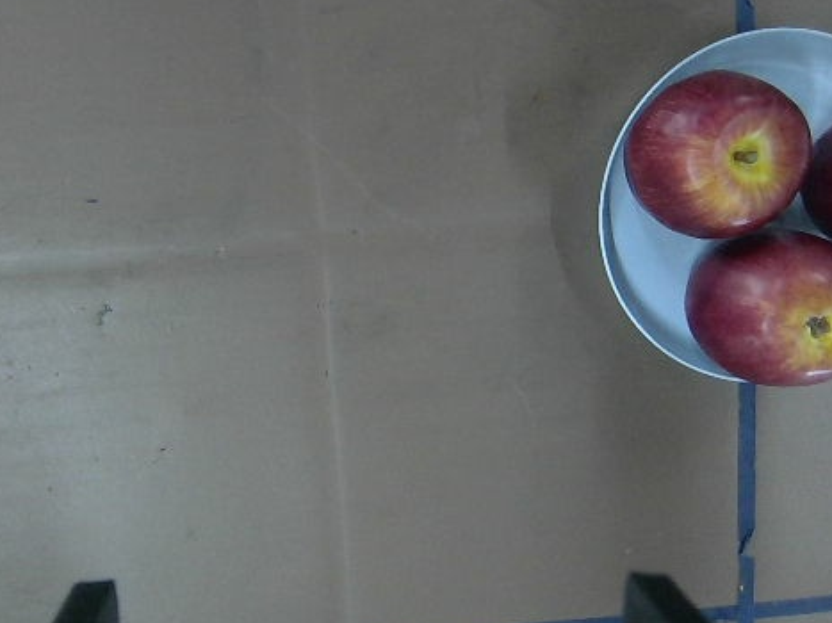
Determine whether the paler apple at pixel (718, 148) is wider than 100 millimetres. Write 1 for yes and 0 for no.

0

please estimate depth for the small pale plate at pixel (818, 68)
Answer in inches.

16.7 inches

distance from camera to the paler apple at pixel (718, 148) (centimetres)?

36.8 centimetres

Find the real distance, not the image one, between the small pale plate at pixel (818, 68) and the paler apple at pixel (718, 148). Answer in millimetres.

112 millimetres

